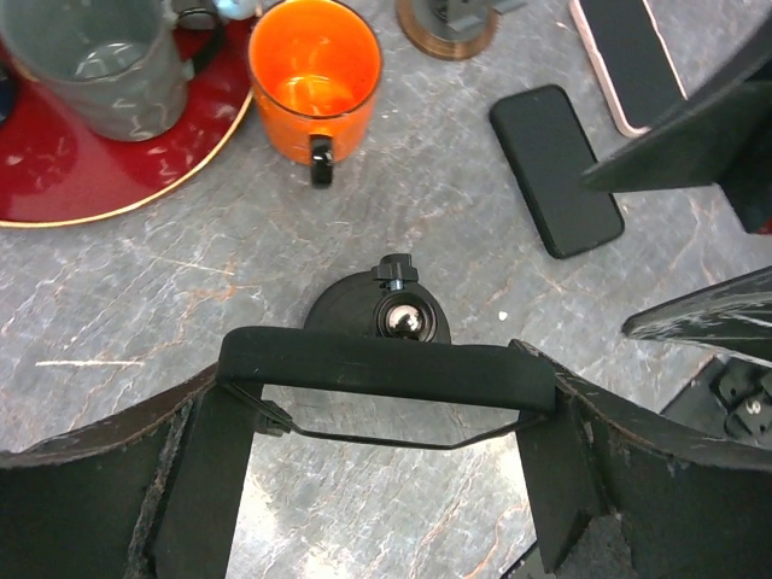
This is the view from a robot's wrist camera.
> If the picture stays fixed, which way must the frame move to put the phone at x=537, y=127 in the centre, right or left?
right
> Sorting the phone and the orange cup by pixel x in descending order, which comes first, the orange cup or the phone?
the phone
